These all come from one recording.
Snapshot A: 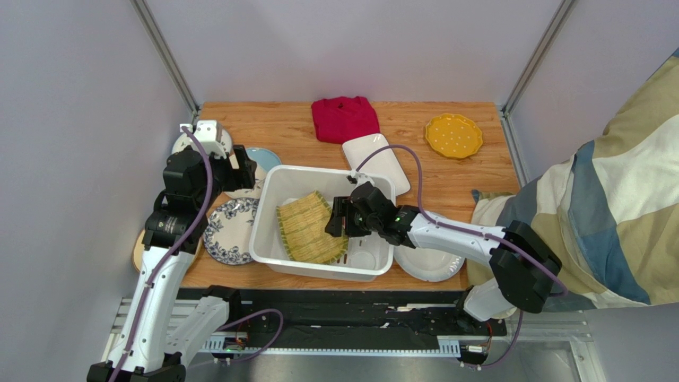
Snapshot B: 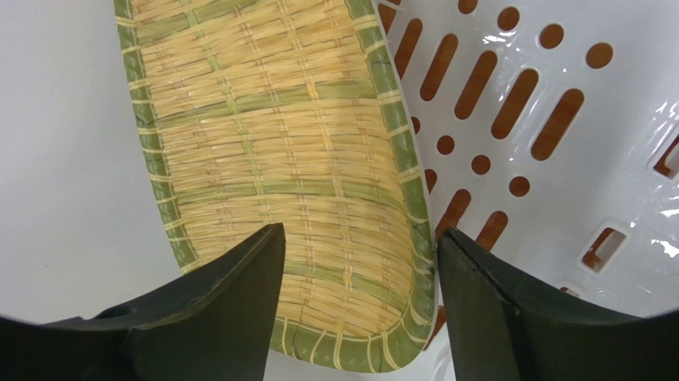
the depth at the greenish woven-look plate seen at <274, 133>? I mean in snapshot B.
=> 18.6 cm
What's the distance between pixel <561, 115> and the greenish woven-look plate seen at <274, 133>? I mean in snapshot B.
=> 12.7 cm
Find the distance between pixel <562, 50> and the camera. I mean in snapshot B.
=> 17.0 cm
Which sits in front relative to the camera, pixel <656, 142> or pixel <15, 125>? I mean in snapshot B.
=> pixel <656, 142>
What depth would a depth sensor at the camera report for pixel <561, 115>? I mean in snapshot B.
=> 17.4 cm
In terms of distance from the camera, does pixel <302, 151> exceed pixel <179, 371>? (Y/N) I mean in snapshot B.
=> Y
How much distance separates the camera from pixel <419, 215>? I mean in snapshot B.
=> 13.7 cm
